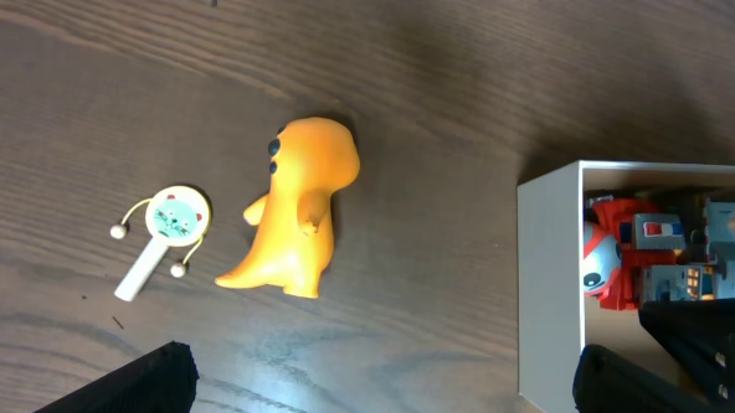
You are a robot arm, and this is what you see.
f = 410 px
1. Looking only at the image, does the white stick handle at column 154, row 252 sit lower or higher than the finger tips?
higher
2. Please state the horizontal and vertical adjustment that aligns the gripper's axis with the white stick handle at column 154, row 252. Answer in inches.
left 7.2, then down 3.6
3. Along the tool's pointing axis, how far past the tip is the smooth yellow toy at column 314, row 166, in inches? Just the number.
8.3
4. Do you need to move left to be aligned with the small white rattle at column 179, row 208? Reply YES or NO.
YES
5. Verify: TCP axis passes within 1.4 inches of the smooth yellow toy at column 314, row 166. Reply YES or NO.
NO
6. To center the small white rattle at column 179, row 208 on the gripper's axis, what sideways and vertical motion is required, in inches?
left 6.5, then down 2.5
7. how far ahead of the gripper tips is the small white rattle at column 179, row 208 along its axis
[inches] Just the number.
9.2
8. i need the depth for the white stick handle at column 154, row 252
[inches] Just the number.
12.9
